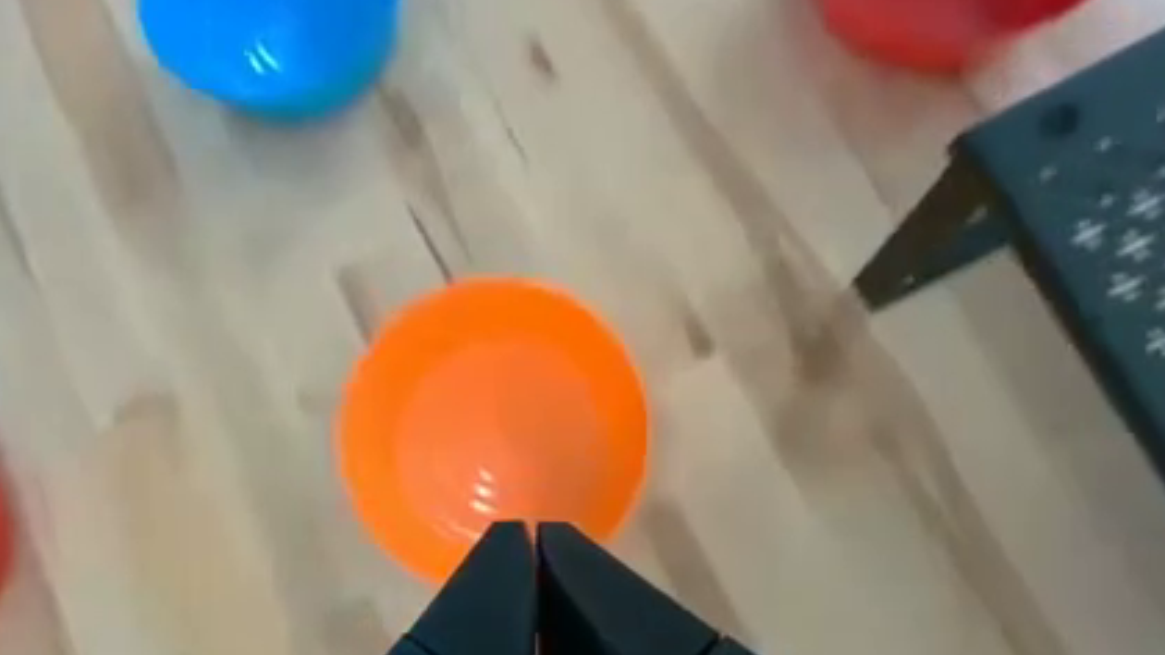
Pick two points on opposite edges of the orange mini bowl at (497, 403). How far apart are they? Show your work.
True size ≈ 12.4 cm
Opposite edges: (342, 460), (640, 383)
Size in the image = √((640 - 342)² + (460 - 383)²) = 308 px
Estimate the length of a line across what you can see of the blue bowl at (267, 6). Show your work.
True size ≈ 11.2 cm
Opposite edges: (142, 20), (395, 20)
Size in the image = 395 - 142 = 253 px
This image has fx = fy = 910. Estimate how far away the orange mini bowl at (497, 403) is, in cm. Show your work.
Distance = focal length · true size / size in the image = 910 · 12.4 / 308 = 36.6 cm
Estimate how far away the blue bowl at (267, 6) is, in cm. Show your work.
Distance = focal length · true size / size in the image = 910 · 11.2 / 253 = 40.3 cm
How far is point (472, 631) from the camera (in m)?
0.076
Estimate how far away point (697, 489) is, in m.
0.372
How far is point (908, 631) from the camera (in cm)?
35.2
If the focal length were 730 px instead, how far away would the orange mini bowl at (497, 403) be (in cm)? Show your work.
Distance = focal length · true size / size in the image = 730 · 12.4 / 308 = 29.4 cm
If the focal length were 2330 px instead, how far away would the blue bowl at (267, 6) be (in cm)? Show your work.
Distance = focal length · true size / size in the image = 2330 · 11.2 / 253 = 103.1 cm
